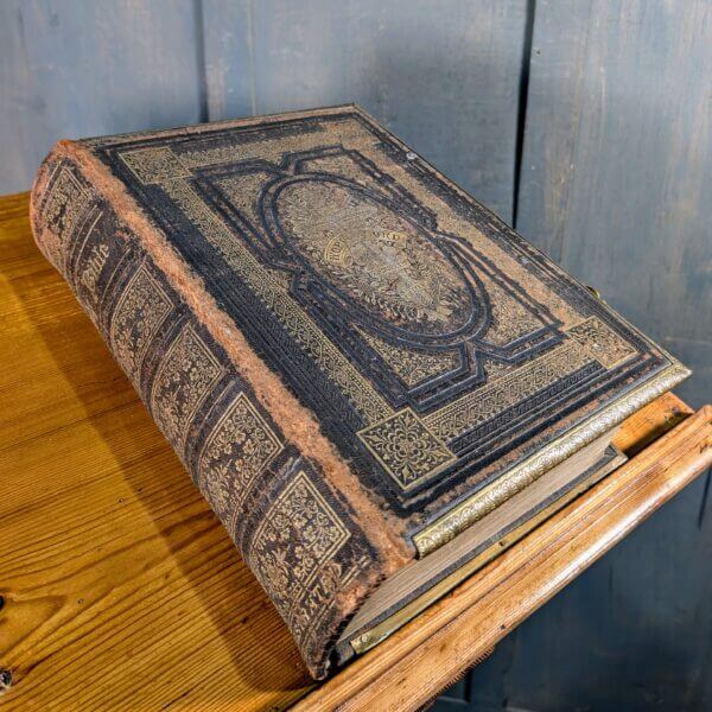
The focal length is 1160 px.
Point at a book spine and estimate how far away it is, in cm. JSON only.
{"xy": [209, 415], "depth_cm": 60.3}
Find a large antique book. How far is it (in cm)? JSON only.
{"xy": [344, 353], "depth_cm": 61.3}
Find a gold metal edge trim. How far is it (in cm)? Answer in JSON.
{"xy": [544, 461], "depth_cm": 58.4}
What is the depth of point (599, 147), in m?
0.90
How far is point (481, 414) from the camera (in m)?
0.60
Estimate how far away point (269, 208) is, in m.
0.70
